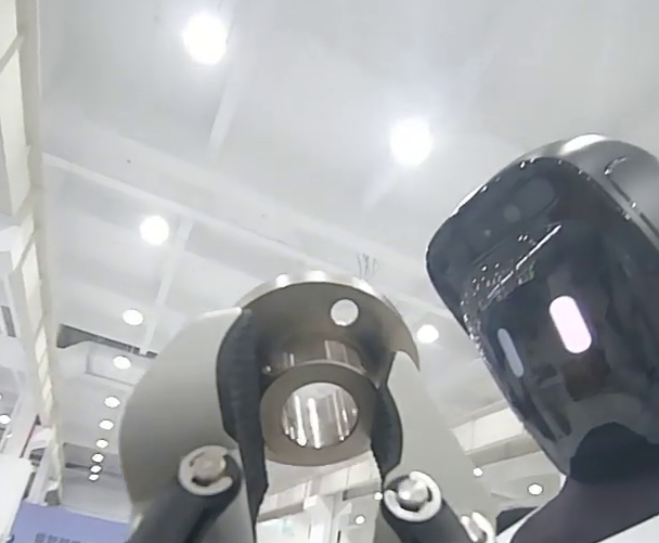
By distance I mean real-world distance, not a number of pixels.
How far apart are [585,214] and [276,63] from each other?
5.099 m

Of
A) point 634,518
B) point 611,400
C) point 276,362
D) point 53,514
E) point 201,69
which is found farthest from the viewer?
point 53,514

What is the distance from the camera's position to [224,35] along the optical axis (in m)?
4.963

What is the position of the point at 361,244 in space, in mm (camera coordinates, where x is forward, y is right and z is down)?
(6352, 380, -309)

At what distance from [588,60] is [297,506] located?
680.7cm

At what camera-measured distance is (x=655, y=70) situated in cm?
467.9

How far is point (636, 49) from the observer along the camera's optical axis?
459.4 cm

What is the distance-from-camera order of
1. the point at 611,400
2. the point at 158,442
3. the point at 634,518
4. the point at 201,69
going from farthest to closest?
the point at 201,69, the point at 611,400, the point at 634,518, the point at 158,442

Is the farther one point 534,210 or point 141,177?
point 141,177

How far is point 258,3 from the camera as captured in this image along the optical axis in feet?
15.570

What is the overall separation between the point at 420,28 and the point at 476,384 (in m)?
4.698

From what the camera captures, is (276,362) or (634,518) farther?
(634,518)

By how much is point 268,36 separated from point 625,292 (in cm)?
507.2

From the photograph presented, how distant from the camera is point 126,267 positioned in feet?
23.065

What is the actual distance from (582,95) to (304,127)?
253.4cm

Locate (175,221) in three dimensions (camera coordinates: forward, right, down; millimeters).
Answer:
(6435, -1877, -603)

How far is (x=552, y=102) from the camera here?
4.958m

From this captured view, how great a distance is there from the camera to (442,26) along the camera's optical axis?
4687mm

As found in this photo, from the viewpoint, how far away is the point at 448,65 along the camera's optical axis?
488.6 centimetres

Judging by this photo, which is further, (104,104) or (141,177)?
(141,177)

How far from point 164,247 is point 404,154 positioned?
127.37 inches

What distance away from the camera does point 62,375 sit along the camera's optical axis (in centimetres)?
802.7

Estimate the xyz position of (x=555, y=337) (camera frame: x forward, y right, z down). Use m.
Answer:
(0.349, 0.152, 0.044)
